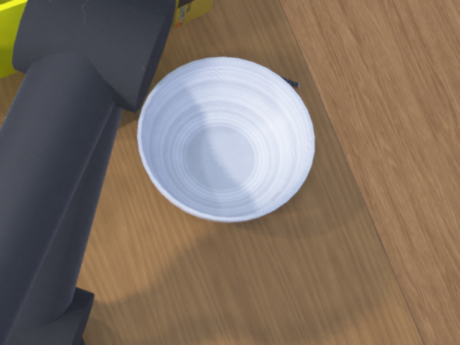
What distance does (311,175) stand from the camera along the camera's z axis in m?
1.250

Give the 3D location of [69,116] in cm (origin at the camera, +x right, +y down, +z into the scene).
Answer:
(-9.0, -3.1, 81.4)

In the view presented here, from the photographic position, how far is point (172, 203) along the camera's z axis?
1.181m

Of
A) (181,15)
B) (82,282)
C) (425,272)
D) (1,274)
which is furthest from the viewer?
(425,272)

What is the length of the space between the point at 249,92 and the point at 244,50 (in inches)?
2.20

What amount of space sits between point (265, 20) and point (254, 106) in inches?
3.74

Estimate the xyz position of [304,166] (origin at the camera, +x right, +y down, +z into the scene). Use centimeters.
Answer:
(6.2, -0.5, 120.8)

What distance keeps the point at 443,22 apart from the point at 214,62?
1.152 m

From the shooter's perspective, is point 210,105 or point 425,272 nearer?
point 210,105

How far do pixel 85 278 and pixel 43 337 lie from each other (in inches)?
7.86

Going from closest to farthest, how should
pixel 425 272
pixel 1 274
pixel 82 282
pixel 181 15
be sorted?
1. pixel 1 274
2. pixel 82 282
3. pixel 181 15
4. pixel 425 272

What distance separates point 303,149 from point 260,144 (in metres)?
0.047

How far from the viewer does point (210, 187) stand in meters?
1.229

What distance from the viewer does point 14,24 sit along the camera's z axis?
1171 millimetres

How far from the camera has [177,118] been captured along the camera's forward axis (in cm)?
124.2

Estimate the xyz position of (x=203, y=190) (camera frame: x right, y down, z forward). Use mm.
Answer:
(-22, 15, 1227)

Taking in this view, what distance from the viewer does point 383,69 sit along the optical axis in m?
2.269

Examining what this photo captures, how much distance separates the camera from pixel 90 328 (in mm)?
1175

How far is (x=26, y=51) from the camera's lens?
82.6 cm

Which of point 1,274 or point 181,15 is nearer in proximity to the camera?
point 1,274

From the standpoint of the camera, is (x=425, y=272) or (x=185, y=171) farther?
(x=425, y=272)

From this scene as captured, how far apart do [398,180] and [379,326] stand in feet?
3.315

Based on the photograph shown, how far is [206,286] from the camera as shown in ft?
3.937
